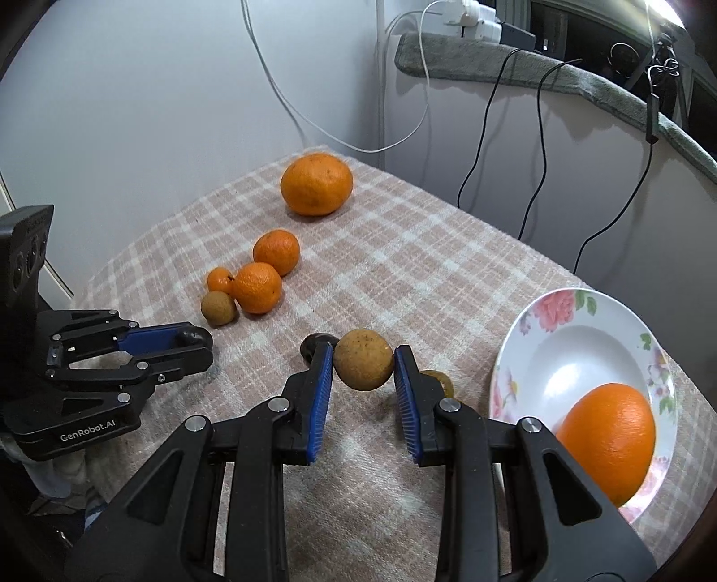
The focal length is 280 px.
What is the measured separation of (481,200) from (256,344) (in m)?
0.431

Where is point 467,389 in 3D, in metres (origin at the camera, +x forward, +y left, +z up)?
(0.155, -0.067, -0.068)

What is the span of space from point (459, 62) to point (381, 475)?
0.493m

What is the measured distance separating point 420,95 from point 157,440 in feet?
1.864

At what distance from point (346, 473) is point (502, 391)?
0.095 meters

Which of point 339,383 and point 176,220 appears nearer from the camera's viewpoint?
point 339,383

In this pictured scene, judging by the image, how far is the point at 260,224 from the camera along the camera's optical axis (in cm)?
27.5

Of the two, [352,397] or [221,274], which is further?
[221,274]

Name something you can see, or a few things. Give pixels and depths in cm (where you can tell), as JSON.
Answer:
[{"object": "flowered white plate", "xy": [560, 345], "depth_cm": 15.3}, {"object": "yellow-brown fruit", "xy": [447, 382]}, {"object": "brown round fruit", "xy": [363, 365], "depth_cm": 11.0}, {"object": "orange", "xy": [605, 441]}]

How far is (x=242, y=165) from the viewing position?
0.351 m

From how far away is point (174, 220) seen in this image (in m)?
0.292

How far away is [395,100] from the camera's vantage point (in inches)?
17.32

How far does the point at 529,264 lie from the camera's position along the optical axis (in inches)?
8.81

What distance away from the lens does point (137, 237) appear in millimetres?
278

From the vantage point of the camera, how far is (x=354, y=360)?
4.36 inches

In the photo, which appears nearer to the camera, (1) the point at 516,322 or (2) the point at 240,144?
(1) the point at 516,322

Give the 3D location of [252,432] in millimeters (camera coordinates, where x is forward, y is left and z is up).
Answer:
(64, 30, -41)

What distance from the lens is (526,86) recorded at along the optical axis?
25.5 cm
